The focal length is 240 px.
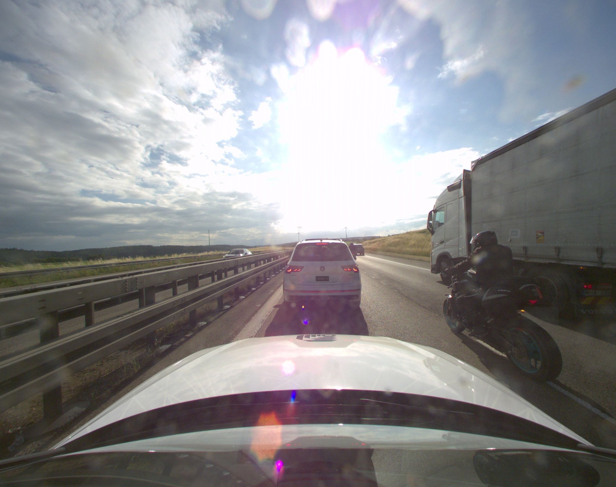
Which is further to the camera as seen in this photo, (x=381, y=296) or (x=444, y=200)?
(x=444, y=200)

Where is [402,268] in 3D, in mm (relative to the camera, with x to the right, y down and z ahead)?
(5668, 1516, 14375)

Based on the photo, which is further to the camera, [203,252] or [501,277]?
[203,252]

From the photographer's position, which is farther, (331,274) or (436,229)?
(436,229)

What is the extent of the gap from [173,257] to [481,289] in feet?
105

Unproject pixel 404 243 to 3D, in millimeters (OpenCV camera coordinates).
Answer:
(20671, 152, 51241)

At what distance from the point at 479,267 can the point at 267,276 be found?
1153 cm

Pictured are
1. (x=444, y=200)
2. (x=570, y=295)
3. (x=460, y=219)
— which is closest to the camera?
(x=570, y=295)

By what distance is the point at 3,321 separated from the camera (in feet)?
20.2

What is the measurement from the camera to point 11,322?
616 cm

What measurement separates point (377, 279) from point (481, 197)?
4.80m

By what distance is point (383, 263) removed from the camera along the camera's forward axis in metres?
19.2

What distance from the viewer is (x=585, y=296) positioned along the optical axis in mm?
2218

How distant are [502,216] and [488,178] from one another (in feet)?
3.91

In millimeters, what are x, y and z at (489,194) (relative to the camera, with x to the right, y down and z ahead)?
(4958, -1318, 6485)

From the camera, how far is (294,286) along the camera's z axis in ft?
17.6

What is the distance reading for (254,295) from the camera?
7.58 meters

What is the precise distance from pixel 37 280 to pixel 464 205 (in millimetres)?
21811

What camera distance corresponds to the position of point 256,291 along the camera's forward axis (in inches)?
330

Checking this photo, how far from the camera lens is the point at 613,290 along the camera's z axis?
406 centimetres

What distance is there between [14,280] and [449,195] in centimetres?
2178

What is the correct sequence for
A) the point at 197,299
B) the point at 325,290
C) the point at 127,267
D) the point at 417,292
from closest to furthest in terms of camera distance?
1. the point at 197,299
2. the point at 325,290
3. the point at 417,292
4. the point at 127,267

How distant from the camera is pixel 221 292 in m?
5.45
